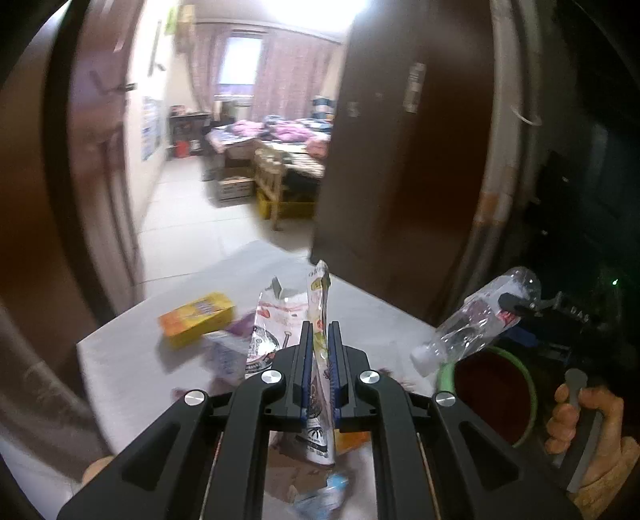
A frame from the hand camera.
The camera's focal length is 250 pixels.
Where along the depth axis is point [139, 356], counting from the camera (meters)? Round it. 0.30 m
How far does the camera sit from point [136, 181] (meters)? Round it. 1.32 m
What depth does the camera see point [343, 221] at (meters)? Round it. 1.02 m
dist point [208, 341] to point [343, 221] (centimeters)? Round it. 82 cm
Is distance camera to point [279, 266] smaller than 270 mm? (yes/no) no
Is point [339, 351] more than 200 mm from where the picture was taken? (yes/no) no
